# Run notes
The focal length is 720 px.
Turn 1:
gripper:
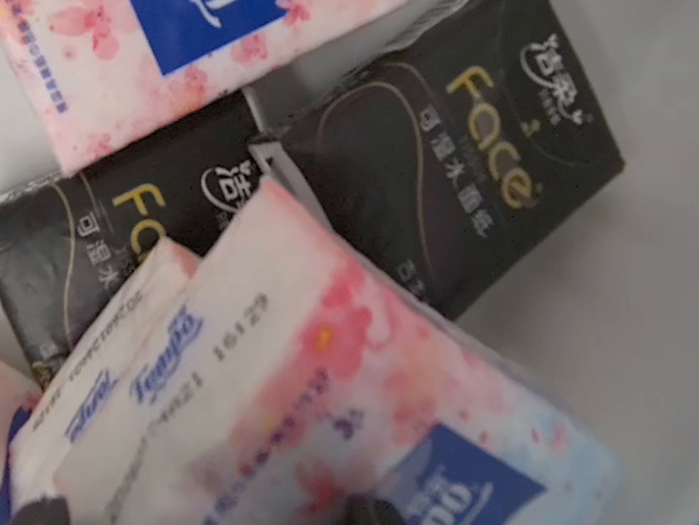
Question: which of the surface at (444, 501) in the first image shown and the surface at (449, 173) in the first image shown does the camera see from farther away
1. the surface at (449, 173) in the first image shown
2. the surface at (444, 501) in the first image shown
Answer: 1

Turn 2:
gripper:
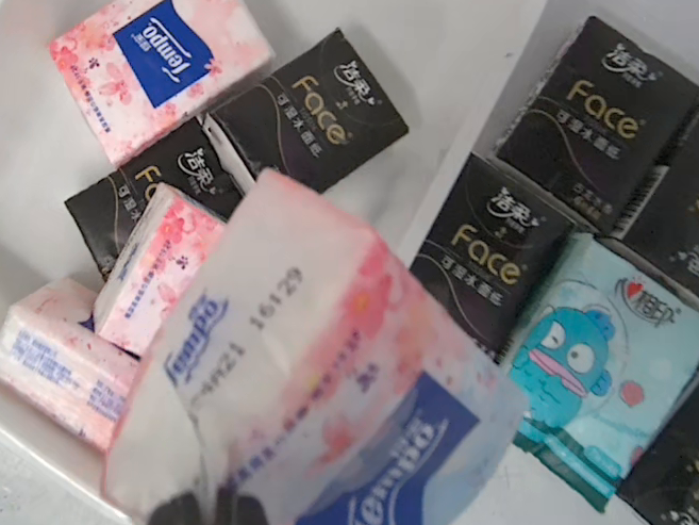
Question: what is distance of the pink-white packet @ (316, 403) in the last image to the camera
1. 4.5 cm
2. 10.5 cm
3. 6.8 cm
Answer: 2

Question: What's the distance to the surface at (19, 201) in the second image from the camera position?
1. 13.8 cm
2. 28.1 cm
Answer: 2

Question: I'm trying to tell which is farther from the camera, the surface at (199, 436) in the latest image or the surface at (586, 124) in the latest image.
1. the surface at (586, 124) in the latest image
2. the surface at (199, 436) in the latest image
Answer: 1

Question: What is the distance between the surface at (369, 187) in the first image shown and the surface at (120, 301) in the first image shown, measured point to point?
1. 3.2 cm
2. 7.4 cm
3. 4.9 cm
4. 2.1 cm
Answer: 3

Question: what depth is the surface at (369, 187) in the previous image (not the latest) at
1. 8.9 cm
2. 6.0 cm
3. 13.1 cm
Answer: 3

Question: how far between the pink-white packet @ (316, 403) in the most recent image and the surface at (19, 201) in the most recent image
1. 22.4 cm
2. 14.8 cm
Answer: 1

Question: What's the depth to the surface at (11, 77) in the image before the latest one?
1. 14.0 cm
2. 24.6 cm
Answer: 1

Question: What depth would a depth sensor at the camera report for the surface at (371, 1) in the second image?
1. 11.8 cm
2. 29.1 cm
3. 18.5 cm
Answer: 2

